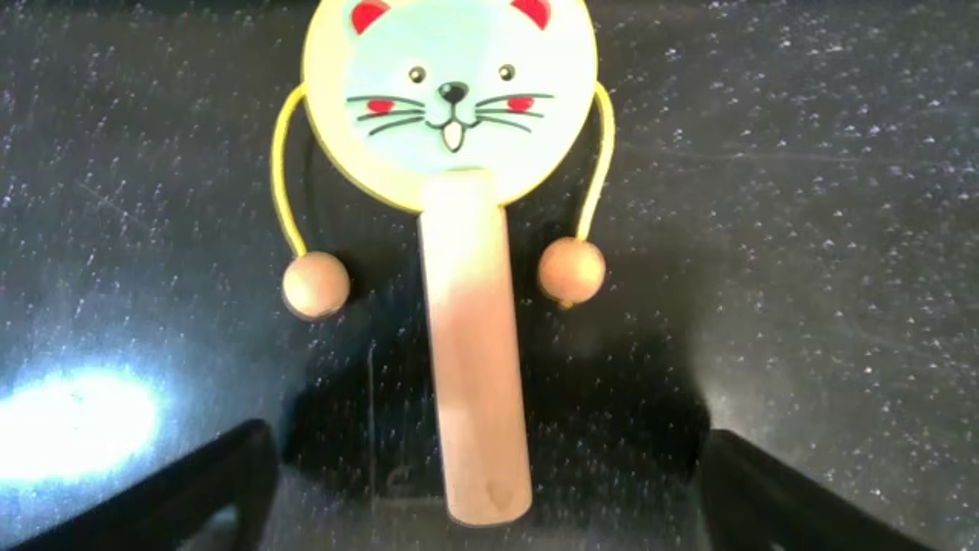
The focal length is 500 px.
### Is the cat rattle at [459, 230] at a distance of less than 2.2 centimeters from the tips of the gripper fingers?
No.

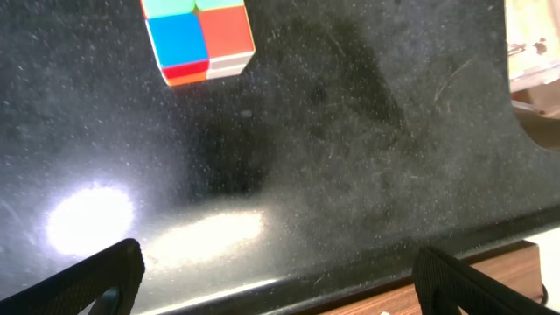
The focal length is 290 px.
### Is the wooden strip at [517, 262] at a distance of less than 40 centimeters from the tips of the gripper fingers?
Yes.

